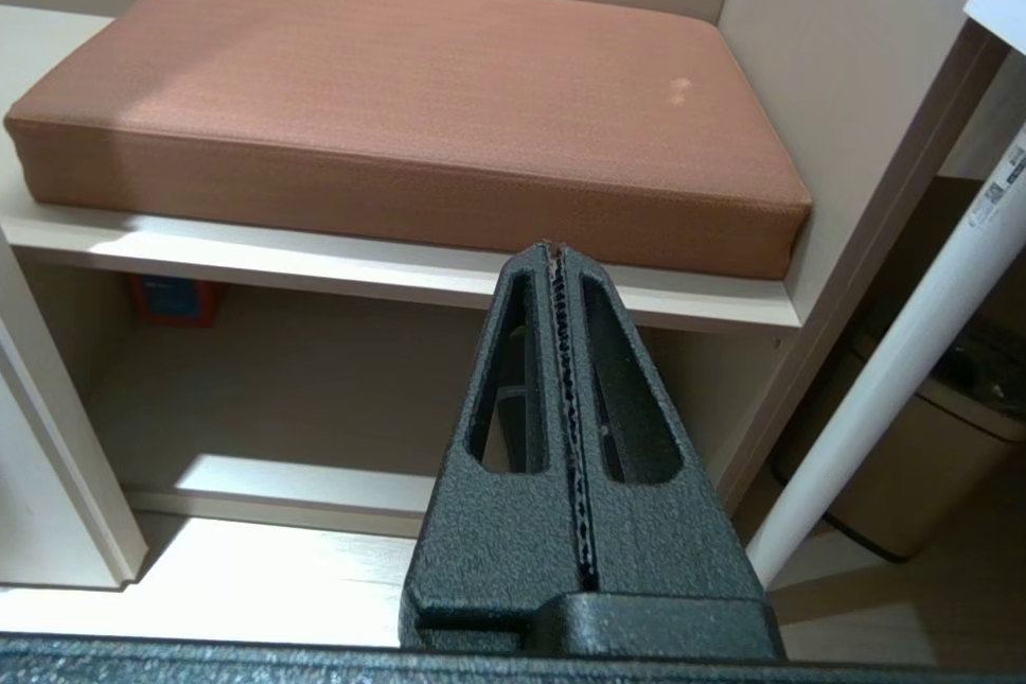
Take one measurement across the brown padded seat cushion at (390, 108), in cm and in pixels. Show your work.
Real size: about 65.9 cm
Endpoints: (50, 72), (783, 150)
Size in pixels = sqrt((783 - 50)^2 + (150 - 72)^2) = 737 px
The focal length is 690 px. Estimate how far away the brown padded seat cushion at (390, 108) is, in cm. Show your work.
Depth = focal length * real size / size in pixels = 690 * 65.9 / 737 = 61.7 cm
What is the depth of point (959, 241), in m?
0.44
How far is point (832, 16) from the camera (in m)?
0.58
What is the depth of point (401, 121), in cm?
58.9
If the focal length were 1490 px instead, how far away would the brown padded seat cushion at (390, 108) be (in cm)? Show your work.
Depth = focal length * real size / size in pixels = 1490 * 65.9 / 737 = 133.2 cm
